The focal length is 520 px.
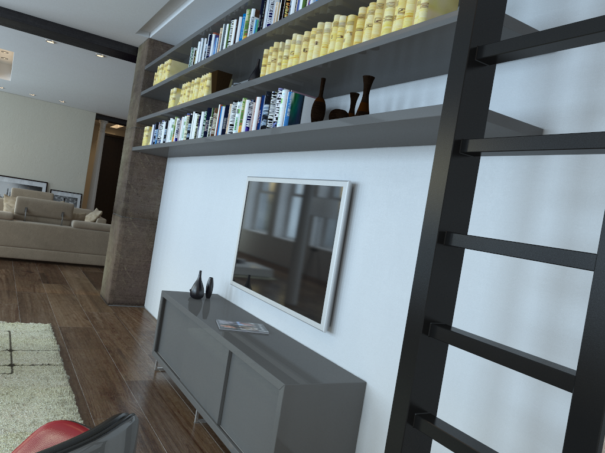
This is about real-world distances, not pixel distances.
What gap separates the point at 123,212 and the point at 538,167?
4.86m

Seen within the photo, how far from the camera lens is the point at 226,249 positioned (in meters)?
4.17

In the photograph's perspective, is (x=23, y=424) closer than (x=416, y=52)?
No

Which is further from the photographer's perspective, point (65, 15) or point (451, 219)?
point (65, 15)

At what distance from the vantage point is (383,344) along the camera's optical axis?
7.98 feet

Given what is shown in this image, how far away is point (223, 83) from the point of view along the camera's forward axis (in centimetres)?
397

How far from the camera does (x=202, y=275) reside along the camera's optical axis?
179 inches

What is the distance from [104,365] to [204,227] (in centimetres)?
141

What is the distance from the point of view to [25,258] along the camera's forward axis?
767 centimetres

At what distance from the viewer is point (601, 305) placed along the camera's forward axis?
1.08 metres

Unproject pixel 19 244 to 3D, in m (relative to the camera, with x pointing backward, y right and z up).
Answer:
(-7.61, -4.11, -0.26)

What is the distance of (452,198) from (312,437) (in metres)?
1.41

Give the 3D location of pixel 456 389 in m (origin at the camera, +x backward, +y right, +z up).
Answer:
(-2.04, 0.60, -0.63)

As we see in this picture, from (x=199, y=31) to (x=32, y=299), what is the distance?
11.1 ft

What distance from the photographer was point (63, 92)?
10538mm

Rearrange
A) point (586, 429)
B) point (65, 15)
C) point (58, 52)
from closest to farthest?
1. point (586, 429)
2. point (65, 15)
3. point (58, 52)

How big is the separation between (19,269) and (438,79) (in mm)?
6569

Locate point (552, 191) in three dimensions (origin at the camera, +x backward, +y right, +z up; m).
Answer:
(-1.80, 0.86, 0.12)

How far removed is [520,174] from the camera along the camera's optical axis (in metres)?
1.92

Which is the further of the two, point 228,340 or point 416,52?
point 228,340

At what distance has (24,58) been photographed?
789 cm

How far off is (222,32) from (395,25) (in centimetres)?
205

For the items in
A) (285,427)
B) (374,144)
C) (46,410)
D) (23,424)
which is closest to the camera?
(285,427)
